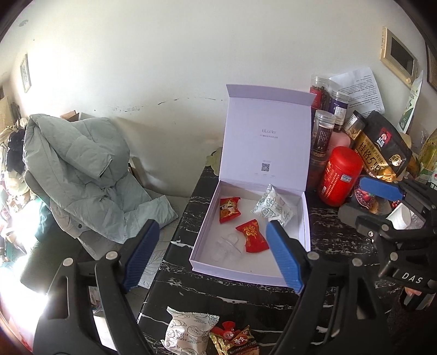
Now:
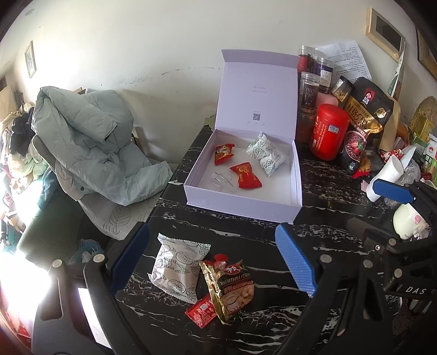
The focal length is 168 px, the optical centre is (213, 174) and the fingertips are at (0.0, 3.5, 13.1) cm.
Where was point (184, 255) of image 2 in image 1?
[195, 329]
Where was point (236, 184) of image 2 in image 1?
[242, 248]
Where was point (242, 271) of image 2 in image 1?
[249, 340]
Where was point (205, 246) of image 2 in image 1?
[214, 317]
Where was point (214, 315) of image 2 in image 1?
out of view
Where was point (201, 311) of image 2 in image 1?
out of view
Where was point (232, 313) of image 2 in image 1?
out of view
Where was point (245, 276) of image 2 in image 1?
[251, 344]
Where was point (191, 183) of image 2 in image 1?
[197, 252]
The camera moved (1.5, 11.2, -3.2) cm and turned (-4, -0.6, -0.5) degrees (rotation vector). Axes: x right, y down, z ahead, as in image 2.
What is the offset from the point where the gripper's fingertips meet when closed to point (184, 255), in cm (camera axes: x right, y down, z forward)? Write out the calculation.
Match in image 1: (195, 329)
Lens distortion: too large to triangulate
Depth ≈ 23.1 cm
Right of the camera ≈ -4.4 cm
Down from the camera ≈ 12.2 cm
From the fingertips = (right, down, depth) - fingertips = (-4.4, 12.2, 23.1) - (0.0, 3.5, 13.1) = (-4.4, 8.7, 10.0) cm
Would the fingertips close on that exact spot? no
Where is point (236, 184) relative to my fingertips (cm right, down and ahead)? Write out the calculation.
Match in image 1: (242, 248)
Lens distortion: too large to triangulate
Depth ≈ 38.0 cm
Right of the camera ≈ 5.2 cm
Down from the camera ≈ 2.1 cm
From the fingertips = (right, down, depth) - fingertips = (5.2, 2.1, 38.0) - (0.0, 3.5, 13.1) = (5.2, -1.4, 24.9) cm
Would the fingertips close on that exact spot? no
